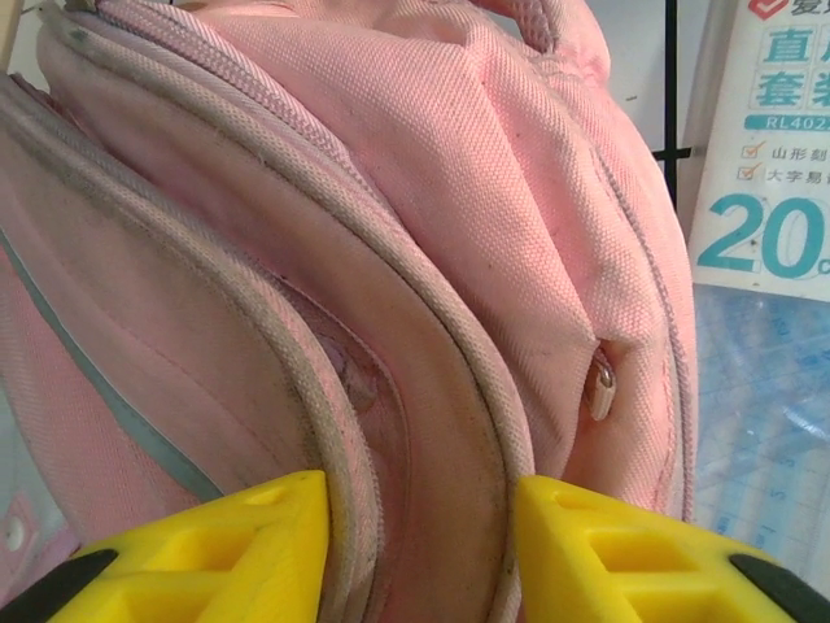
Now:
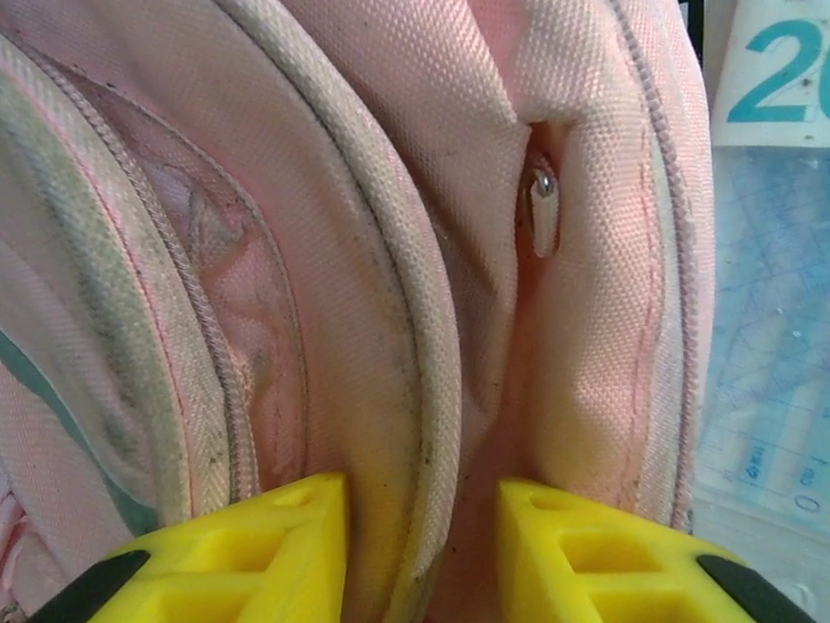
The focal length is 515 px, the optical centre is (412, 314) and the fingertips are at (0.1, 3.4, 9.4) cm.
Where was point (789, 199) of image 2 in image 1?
[742, 328]
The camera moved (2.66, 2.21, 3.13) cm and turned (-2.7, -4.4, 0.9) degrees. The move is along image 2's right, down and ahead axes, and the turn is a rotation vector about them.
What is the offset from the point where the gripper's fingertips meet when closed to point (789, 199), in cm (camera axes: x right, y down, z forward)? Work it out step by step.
Same point in image 1: (742, 328)
Lens distortion: small
Corrected for the turn = (742, 328) rotated by (2.7, 4.4, -0.9) degrees = (801, 298)
Parallax in y = 298 - 199 = 99 px
Pixels from centre = 298 - 314 = -16 px
Depth = (focal length * move down - pixels from centre * move ahead) / parallax = (515 * 2.21 - (-16) * 3.13) / 99 = (1138.15 - (-50.08)) / 99 = 1188.23 / 99 = 12.0 cm
Right of the camera = (x - centre x) * depth / focal length = (789 - 412) * 12.0 / 515 = 8.8 cm
Down from the camera = (y - centre y) * depth / focal length = (199 - 314) * 12.0 / 515 = -2.7 cm
Offset = (right, down, depth) - fingertips = (8.8, -2.7, 12.0) - (0.1, 3.4, 9.4) = (8.7, -6.1, 2.6) cm
Is that point where the fingertips would close? no
